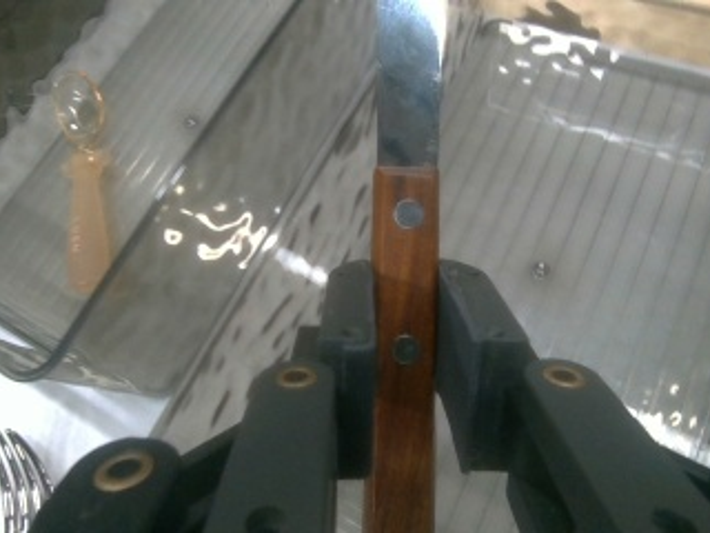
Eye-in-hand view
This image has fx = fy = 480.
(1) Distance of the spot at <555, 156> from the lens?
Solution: About 8.9 inches
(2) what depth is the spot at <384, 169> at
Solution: About 3.2 inches
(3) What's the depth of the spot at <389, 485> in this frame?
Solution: About 3.4 inches
